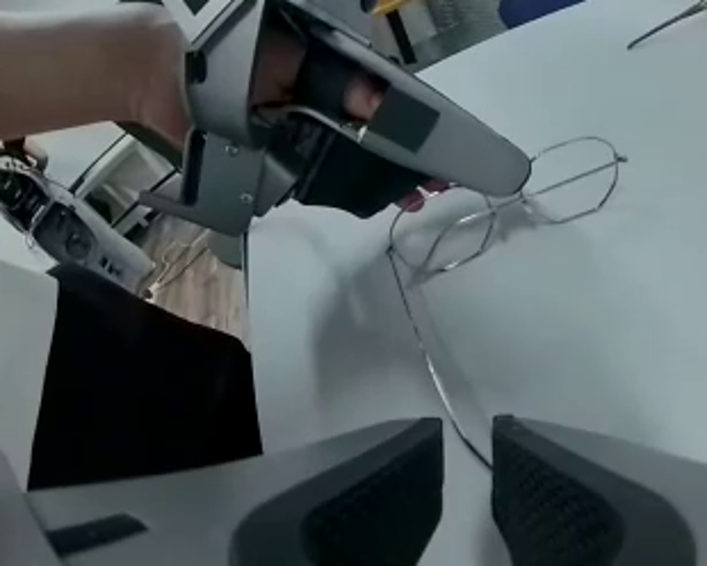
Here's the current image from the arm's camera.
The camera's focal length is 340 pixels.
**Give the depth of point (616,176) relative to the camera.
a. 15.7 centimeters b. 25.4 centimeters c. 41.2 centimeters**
a. 15.7 centimeters

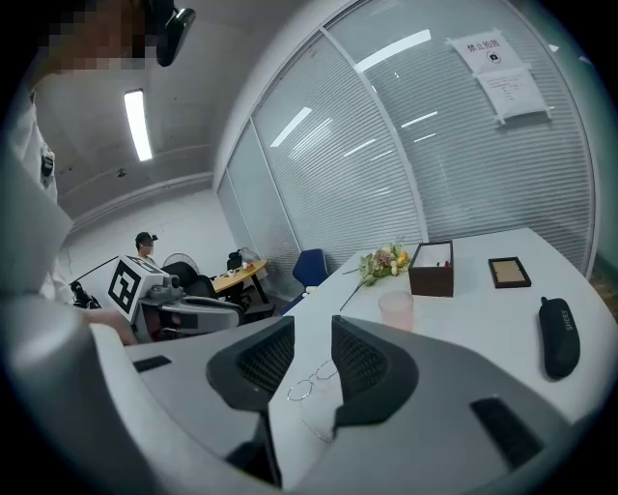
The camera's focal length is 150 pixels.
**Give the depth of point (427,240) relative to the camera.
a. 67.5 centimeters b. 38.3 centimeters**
a. 67.5 centimeters

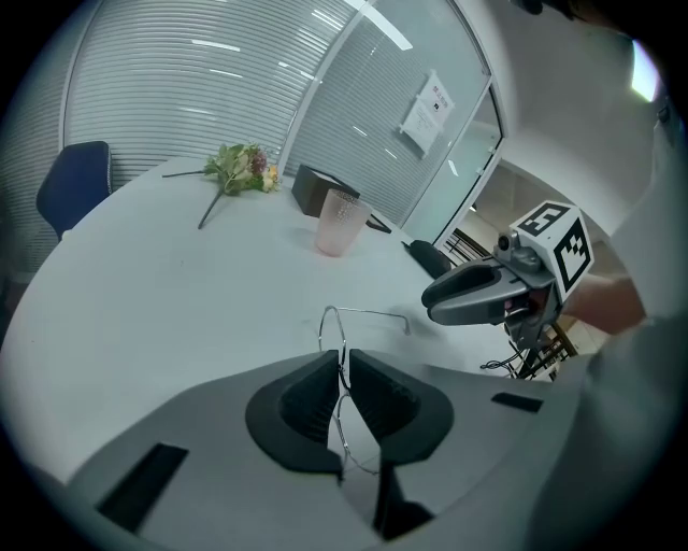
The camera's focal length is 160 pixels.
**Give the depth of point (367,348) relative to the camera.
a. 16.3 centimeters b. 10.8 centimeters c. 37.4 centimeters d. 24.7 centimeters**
a. 16.3 centimeters

